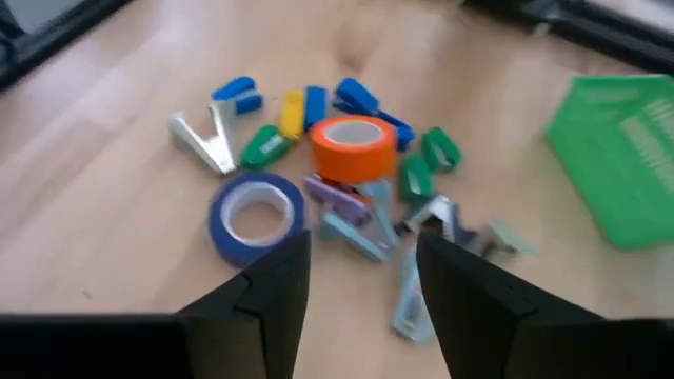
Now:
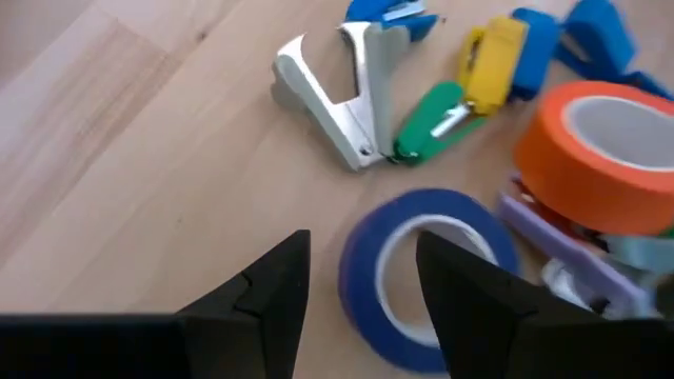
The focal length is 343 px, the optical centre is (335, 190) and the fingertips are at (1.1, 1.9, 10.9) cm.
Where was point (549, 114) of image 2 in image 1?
[317, 131]
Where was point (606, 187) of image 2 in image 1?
[345, 158]
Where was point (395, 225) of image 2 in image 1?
[234, 191]
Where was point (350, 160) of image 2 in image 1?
[215, 169]
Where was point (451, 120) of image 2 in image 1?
[272, 143]
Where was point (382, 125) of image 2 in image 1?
[233, 150]
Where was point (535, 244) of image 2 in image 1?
[320, 196]
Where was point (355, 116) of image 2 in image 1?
[217, 147]
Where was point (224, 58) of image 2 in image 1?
[144, 129]
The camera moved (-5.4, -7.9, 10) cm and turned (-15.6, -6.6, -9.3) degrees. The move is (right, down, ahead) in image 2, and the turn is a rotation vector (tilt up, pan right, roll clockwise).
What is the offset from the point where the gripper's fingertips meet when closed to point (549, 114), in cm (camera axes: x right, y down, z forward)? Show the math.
Same point in image 1: (317, 131)
Lens distortion: small
Corrected for the turn = (317, 131) rotated by (15.6, 6.6, 9.3) degrees = (376, 28)
Parallax in x = 376 − 549 = -173 px
Pixels from centre = 376 − 335 = 41 px
Depth = (focal length × move right − pixels from centre × move ahead) ÷ parallax = (343 × (-5.4) − 41 × 10) ÷ (-173) = (-1852.2 − 410) ÷ (-173) = -2262.2 ÷ (-173) = 13.1 cm
Right of the camera = (x − centre x) × depth ÷ focal length = (549 − 335) × 13.1 ÷ 343 = 8.2 cm
Down from the camera = (y − centre y) × depth ÷ focal length = (114 − 190) × 13.1 ÷ 343 = -2.9 cm
Offset = (right, down, depth) − fingertips = (8.2, -2.9, 13.1) − (1.1, 1.9, 10.9) = (7.1, -4.8, 2.2) cm
Between the fingers? no
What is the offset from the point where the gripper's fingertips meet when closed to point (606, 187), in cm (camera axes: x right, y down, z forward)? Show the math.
Same point in image 1: (345, 158)
Lens distortion: small
Corrected for the turn = (345, 158) rotated by (15.6, 6.6, 9.3) degrees = (400, 64)
Parallax in x = 400 − 606 = -206 px
Pixels from centre = 400 − 335 = 65 px
Depth = (focal length × move right − pixels from centre × move ahead) ÷ parallax = (343 × (-5.4) − 65 × 10) ÷ (-206) = (-1852.2 − 650) ÷ (-206) = -2502.2 ÷ (-206) = 12.1 cm
Right of the camera = (x − centre x) × depth ÷ focal length = (606 − 335) × 12.1 ÷ 343 = 9.6 cm
Down from the camera = (y − centre y) × depth ÷ focal length = (187 − 190) × 12.1 ÷ 343 = -0.1 cm
Offset = (right, down, depth) − fingertips = (9.6, -0.1, 12.1) − (1.1, 1.9, 10.9) = (8.5, -2.0, 1.2) cm
Between the fingers? no
